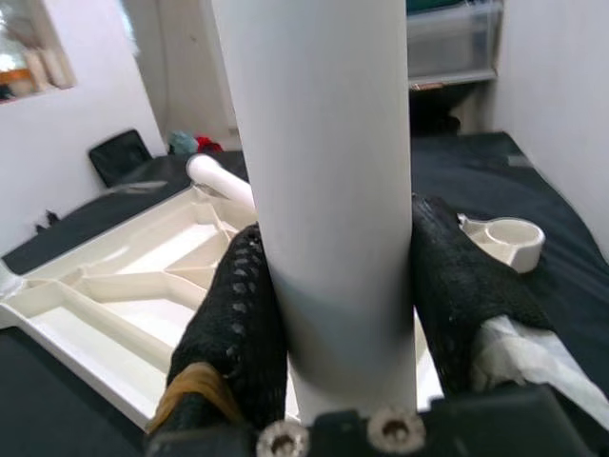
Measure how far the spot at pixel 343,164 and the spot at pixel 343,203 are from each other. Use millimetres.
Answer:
About 7 millimeters apart.
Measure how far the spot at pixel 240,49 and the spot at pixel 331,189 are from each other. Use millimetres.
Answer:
About 28 millimeters apart.
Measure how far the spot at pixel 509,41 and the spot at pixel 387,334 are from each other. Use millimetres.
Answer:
About 926 millimeters apart.
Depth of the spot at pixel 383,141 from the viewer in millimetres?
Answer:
67 millimeters, roughly.
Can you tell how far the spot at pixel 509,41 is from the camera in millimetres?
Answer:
About 806 millimeters from the camera.
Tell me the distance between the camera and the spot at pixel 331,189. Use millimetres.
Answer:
That's 66 millimeters.
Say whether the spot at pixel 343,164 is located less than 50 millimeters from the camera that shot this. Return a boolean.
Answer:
false
